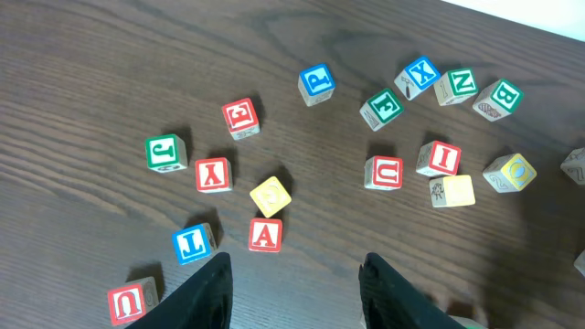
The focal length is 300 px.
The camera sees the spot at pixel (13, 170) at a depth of 305 mm.
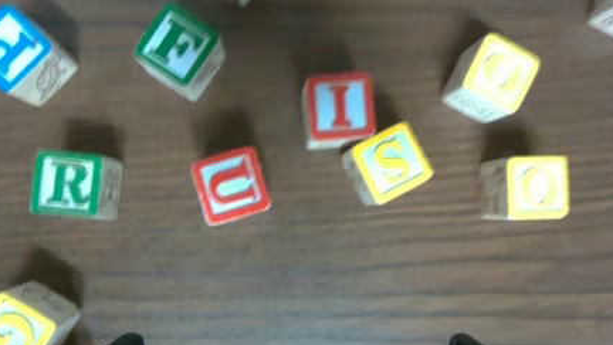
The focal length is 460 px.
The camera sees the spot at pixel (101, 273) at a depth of 230 mm.
